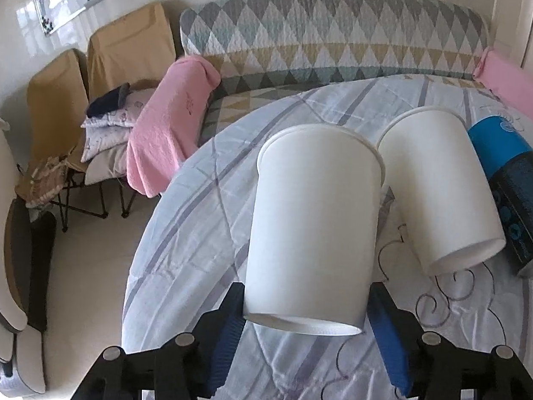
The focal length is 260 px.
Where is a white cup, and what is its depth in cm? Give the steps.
Location: (322, 175)
Endpoints: (253, 222), (375, 235)
Apparent size = √((375 - 253)² + (235 - 222)²) = 123 px
Real size ≈ 5.2 cm
Distance from the camera = focal length · real size / apparent size = 260 · 5.2 / 123 = 11.0 cm
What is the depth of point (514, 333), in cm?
11.4
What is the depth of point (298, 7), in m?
0.824
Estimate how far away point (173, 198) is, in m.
0.193
